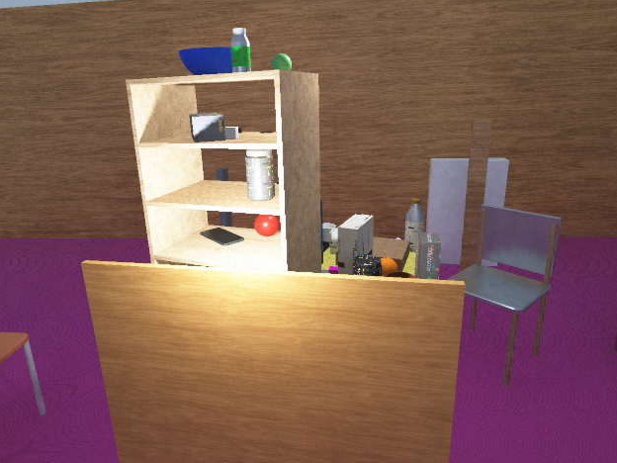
Q1. What is the true 3D distance from the bottle at (413, 224) to the box at (207, 127), in mm?
A1. about 902mm

Q2. Could you estimate how far the box at (207, 127) is from the camera, in mm?
A2. about 1026mm

Q3. Please compute the straight-line distance between the surface at (414, 242) and the surface at (373, 387). Report lengths in mm.
A3. about 704mm

